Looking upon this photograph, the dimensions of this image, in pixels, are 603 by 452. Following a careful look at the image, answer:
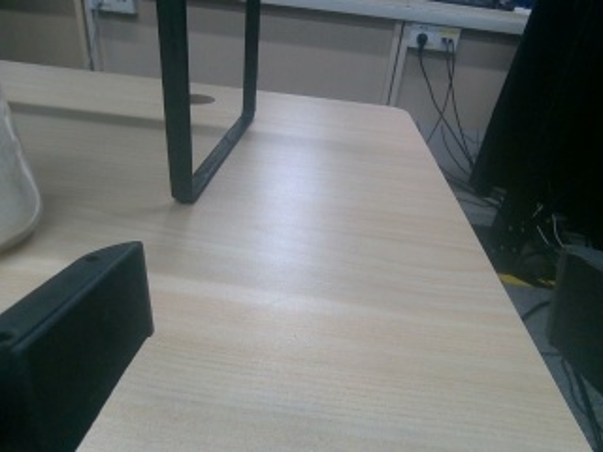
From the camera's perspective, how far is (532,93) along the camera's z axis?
3.894ft

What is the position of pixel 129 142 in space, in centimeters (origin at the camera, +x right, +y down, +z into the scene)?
(-15.5, -7.5, 37.1)

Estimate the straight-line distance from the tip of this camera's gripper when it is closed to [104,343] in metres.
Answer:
0.062

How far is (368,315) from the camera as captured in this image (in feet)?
0.670

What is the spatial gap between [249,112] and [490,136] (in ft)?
3.532

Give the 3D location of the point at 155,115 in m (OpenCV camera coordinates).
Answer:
(-0.158, -0.119, 0.447)

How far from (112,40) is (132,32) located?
9.5cm

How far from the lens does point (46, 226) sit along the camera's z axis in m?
0.246

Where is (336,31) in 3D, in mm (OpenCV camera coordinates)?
(126, -702, 1475)

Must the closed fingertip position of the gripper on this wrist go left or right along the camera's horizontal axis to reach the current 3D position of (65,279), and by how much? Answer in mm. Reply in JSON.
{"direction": "left", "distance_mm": 50}

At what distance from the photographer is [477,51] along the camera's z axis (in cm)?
143.9

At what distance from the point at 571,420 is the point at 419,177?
0.242m

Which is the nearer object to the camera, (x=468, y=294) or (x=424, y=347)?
(x=424, y=347)

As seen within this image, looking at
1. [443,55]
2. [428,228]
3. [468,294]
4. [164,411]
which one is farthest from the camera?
[443,55]

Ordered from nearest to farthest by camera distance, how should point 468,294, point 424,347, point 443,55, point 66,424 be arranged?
point 66,424 < point 424,347 < point 468,294 < point 443,55

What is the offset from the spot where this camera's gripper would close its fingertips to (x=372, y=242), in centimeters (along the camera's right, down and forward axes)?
(3.6, 0.4, 15.6)

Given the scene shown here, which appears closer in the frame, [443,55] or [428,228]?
[428,228]

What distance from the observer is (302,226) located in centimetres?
27.6

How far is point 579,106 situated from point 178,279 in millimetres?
1266

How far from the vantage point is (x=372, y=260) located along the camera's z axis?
24.8cm

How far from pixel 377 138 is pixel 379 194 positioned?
0.148 metres

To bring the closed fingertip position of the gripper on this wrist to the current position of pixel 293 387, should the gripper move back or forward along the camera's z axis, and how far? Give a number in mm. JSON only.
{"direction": "forward", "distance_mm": 50}

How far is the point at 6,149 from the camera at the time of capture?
21.3 centimetres

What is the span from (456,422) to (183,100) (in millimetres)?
213

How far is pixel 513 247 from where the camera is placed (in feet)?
4.280

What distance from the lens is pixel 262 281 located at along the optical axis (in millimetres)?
219

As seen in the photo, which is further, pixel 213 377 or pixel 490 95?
pixel 490 95
